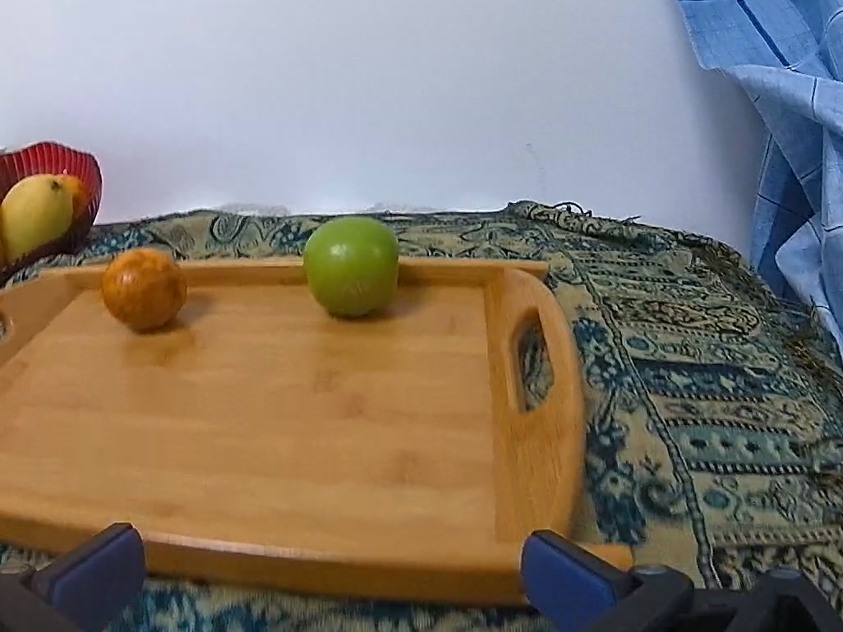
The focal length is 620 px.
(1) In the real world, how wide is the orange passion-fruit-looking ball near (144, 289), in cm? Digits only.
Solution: 5.1
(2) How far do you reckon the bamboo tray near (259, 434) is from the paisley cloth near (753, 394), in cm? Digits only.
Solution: 27.1
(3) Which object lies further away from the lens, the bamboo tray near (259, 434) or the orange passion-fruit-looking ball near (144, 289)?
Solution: orange passion-fruit-looking ball
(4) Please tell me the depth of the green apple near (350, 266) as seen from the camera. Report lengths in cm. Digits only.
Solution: 33.8
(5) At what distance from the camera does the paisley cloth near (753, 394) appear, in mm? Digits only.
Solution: 289
